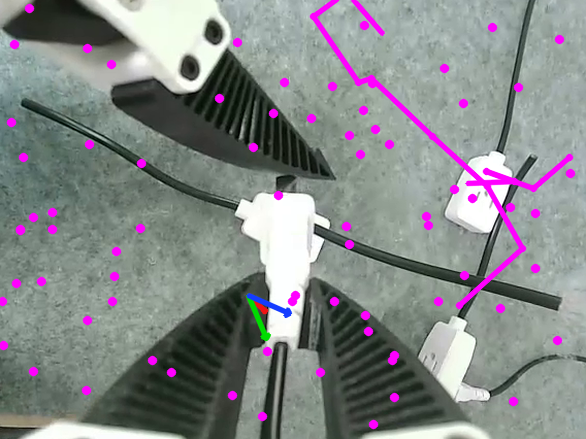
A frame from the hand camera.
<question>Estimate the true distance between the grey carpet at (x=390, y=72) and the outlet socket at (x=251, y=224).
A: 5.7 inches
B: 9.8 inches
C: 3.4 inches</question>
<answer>A: 5.7 inches</answer>
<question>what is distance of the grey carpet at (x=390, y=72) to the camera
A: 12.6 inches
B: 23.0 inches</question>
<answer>A: 12.6 inches</answer>
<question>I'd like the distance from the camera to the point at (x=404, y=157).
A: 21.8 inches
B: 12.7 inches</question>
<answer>B: 12.7 inches</answer>
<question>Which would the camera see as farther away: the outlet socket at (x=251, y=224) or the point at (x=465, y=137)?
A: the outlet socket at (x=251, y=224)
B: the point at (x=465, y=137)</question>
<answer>B: the point at (x=465, y=137)</answer>
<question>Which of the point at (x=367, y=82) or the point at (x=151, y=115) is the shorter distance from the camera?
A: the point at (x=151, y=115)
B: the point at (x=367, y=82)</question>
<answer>A: the point at (x=151, y=115)</answer>
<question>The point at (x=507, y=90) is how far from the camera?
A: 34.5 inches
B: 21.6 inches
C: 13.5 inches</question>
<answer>C: 13.5 inches</answer>
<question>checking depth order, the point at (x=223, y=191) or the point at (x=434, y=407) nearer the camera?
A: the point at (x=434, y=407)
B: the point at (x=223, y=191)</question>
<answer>A: the point at (x=434, y=407)</answer>
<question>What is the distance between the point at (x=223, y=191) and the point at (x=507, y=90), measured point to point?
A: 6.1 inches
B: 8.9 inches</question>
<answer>B: 8.9 inches</answer>
